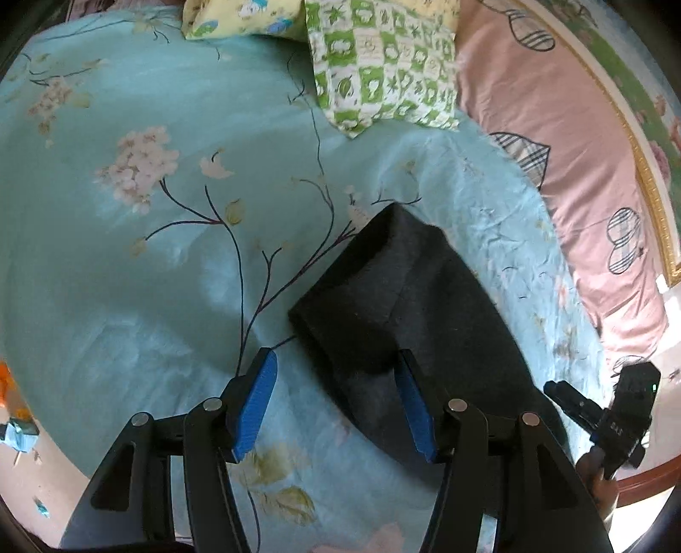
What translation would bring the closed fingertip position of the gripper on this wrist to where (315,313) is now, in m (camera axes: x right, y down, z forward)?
(-0.010, -0.020, 0.005)

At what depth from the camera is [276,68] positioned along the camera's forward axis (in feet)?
0.77

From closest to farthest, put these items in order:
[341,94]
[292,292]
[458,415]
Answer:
[458,415] → [292,292] → [341,94]

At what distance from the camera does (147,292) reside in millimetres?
107

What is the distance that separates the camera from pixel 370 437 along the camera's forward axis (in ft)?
0.43

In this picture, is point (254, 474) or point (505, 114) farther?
point (505, 114)

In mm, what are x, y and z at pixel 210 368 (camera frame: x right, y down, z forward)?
(-60, 40, 111)

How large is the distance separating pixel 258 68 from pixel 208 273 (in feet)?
0.86

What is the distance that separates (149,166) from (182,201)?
39 mm

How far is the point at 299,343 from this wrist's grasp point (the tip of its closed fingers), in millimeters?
21

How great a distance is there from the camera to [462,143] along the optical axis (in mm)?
419

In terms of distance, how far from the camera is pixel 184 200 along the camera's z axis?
0.435 ft

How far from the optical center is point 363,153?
0.809ft

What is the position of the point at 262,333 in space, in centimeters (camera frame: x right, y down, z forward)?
(-3.8, 2.5, 13.1)

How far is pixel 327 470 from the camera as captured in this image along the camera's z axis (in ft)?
0.38

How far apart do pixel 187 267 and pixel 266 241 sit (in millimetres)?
50

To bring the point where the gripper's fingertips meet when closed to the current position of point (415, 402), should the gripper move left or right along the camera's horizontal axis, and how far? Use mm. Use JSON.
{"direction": "right", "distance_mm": 30}

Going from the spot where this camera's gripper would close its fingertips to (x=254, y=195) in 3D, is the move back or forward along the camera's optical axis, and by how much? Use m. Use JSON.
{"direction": "forward", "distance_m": 0.030}

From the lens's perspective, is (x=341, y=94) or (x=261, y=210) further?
(x=341, y=94)

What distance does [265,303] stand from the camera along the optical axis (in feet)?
0.45

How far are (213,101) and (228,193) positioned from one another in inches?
4.25

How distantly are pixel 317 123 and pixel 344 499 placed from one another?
0.31m

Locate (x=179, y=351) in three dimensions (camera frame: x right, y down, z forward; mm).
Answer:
(-74, 32, 106)

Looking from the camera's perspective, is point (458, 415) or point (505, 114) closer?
point (458, 415)

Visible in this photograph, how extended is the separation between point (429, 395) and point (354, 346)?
5.2cm

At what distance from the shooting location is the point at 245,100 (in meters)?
0.19

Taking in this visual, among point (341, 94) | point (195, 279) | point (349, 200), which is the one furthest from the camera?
point (341, 94)
